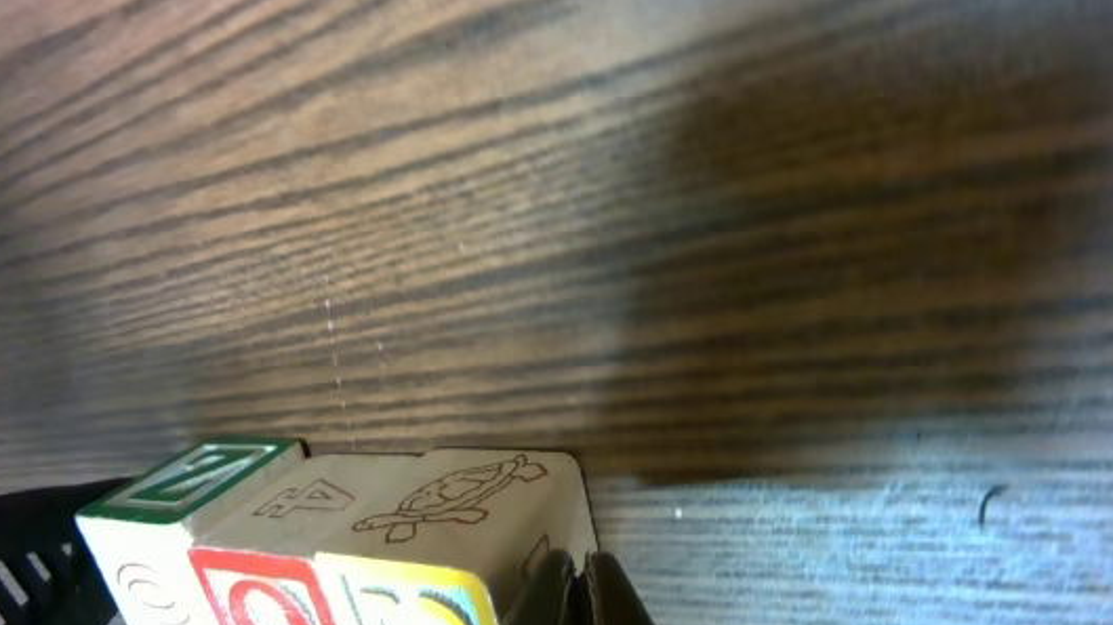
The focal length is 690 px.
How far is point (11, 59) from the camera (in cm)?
13.1
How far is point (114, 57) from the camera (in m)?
0.121
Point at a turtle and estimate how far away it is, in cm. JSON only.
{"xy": [442, 501], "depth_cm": 10.5}
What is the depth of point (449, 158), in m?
0.102
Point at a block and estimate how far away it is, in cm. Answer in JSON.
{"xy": [144, 522], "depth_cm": 11.6}
